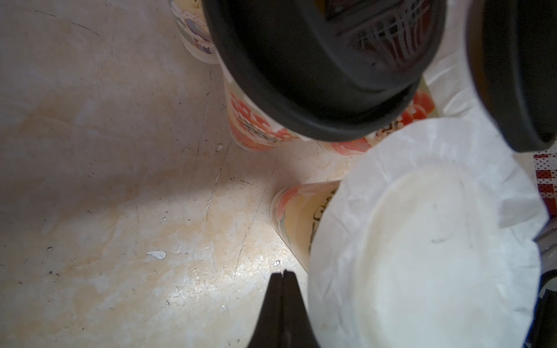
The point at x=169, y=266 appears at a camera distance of 19.7 centimeters.
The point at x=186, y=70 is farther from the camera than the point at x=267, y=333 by 14.8 centimeters.
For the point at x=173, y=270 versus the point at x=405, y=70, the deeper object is the point at x=173, y=270.
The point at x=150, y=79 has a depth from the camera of 19.8 centimeters.
